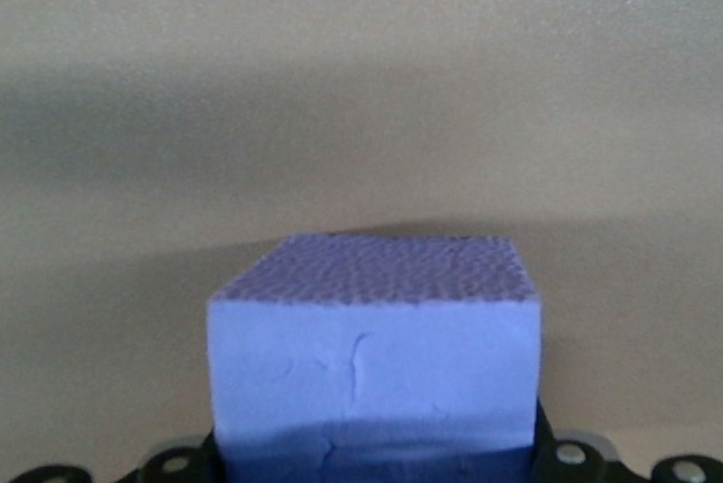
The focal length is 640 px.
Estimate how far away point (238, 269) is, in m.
0.167
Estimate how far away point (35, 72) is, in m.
0.157
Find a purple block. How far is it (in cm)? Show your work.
Position in the image: (375, 359)
Endpoints: (211, 393), (535, 393)
Apparent size = 535 - 211 = 324 px
Real size ~ 6.0 cm
Depth = focal length * real size / apparent size = 640 * 6.0 / 324 = 11.9 cm
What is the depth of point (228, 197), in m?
0.163
